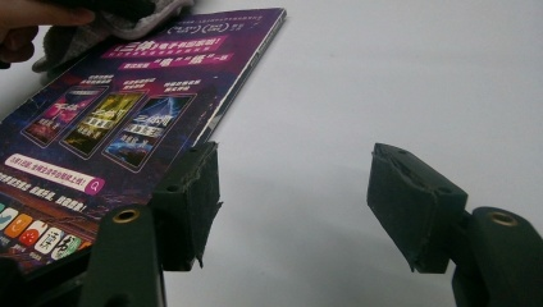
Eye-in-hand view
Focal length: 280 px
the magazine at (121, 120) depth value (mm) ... 198
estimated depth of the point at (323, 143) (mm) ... 155
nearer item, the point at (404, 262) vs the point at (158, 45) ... point at (404, 262)
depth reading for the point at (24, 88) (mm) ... 286
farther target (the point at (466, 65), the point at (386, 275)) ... point at (466, 65)
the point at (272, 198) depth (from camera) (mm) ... 140
